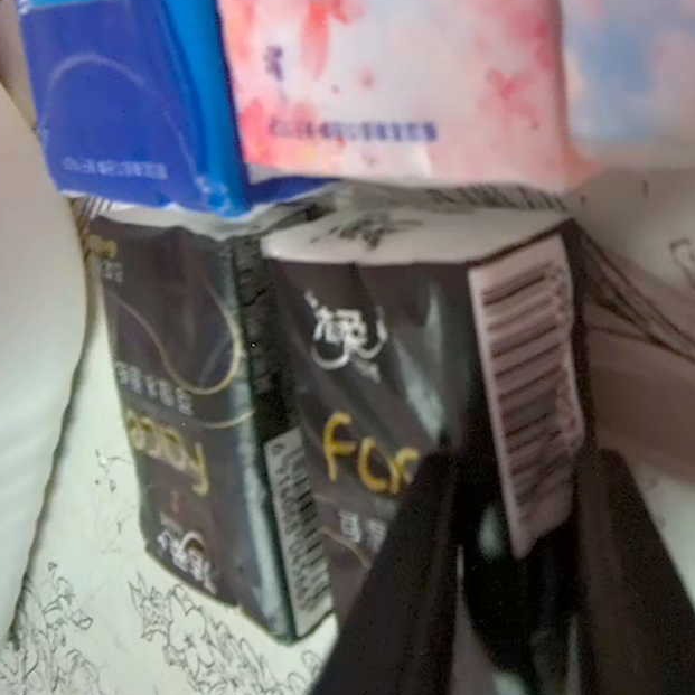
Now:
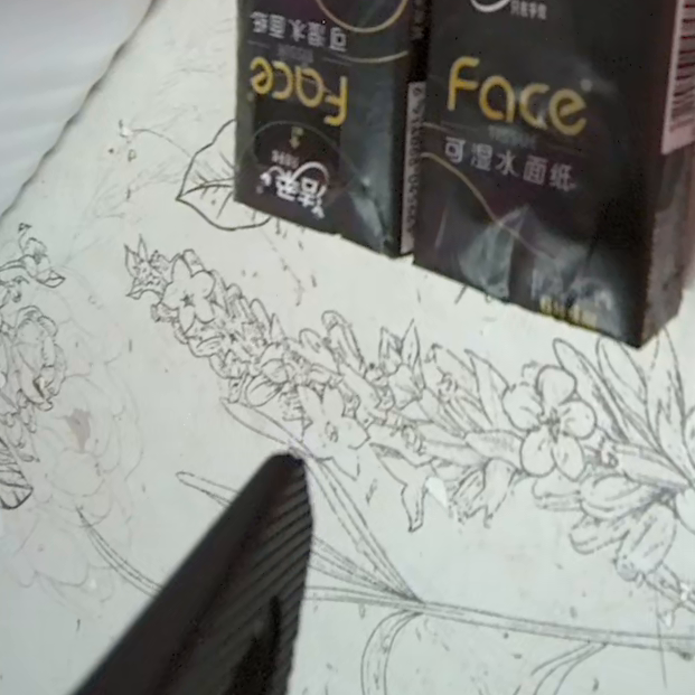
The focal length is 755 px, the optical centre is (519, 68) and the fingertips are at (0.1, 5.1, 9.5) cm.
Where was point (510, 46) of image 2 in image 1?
[364, 407]
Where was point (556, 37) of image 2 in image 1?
[398, 397]
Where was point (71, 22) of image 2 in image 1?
out of view
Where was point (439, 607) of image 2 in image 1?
out of view
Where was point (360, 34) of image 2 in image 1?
[202, 395]
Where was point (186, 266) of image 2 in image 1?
[179, 603]
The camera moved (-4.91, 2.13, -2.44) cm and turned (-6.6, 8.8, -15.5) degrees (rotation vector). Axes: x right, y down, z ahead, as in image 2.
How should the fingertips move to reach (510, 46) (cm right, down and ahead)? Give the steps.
Same point in image 1: (364, 407)
Lens distortion: small
Without the rotation = (364, 407) rotated by (6.6, -8.8, 15.5) degrees = (172, 254)
Shift in x = 172 - 510 = -338 px
Pixels from centre = 172 - 519 = -347 px
Depth = (focal length * move right - pixels from centre * move ahead) / shift = (755 * (-4.91) - (-347) * (-2.44)) / (-338) = (-3707.05 - 846.68) / (-338) = -4553.73 / (-338) = 13.5 cm
Right of the camera = (x - centre x) * depth / focal length = (510 - 519) * 13.5 / 755 = -0.2 cm
Down from the camera = (y - centre y) * depth / focal length = (46 - 68) * 13.5 / 755 = -0.4 cm
From the fingertips = (right, down, depth) - fingertips = (-0.2, -0.4, 13.5) - (0.1, 5.1, 9.5) = (-0.3, -5.5, 4.0) cm
Would the fingertips close on that exact spot? no
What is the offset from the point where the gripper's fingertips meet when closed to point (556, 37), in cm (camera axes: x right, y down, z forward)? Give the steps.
Same point in image 1: (398, 397)
Lens distortion: small
Without the rotation = (398, 397) rotated by (6.6, -8.8, 15.5) degrees = (210, 252)
Shift in x = 210 - 556 = -346 px
Pixels from centre = 210 - 519 = -309 px
Depth = (focal length * move right - pixels from centre * move ahead) / shift = (755 * (-4.91) - (-309) * (-2.44)) / (-346) = (-3707.05 - 753.96) / (-346) = -4461.01 / (-346) = 12.9 cm
Right of the camera = (x - centre x) * depth / focal length = (556 - 519) * 12.9 / 755 = 0.6 cm
Down from the camera = (y - centre y) * depth / focal length = (37 - 68) * 12.9 / 755 = -0.5 cm
From the fingertips = (right, down, depth) - fingertips = (0.6, -0.5, 12.9) - (0.1, 5.1, 9.5) = (0.5, -5.6, 3.4) cm
Would the fingertips close on that exact spot? no
